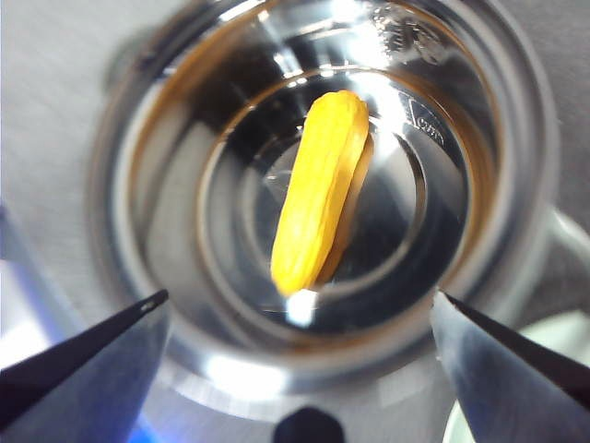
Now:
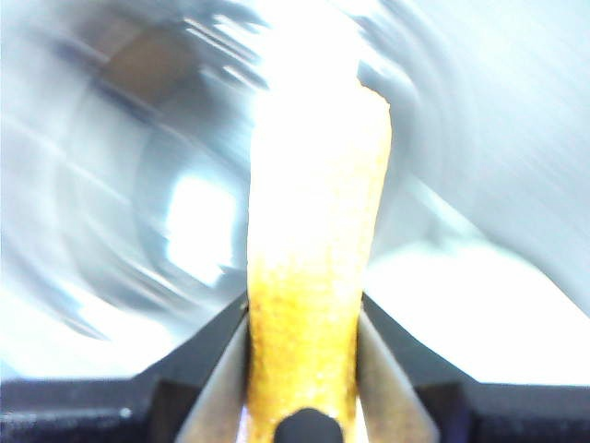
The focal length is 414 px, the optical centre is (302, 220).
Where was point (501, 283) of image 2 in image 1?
out of view
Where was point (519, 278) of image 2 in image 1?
out of view
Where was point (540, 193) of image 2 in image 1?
out of view
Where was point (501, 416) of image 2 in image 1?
on the gripper
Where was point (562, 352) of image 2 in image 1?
out of view
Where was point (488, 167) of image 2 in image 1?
out of view
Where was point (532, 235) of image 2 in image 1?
out of view
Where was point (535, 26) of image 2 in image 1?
out of view
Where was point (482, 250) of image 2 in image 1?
out of view
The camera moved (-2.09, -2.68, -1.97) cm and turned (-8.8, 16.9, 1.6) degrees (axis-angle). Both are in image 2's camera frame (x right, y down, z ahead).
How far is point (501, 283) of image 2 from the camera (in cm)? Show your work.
Match in image 1: out of view, so can't triangulate
Estimated depth ≈ 33.3 cm
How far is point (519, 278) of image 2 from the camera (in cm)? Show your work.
Match in image 1: out of view, so can't triangulate
Estimated depth ≈ 33.5 cm
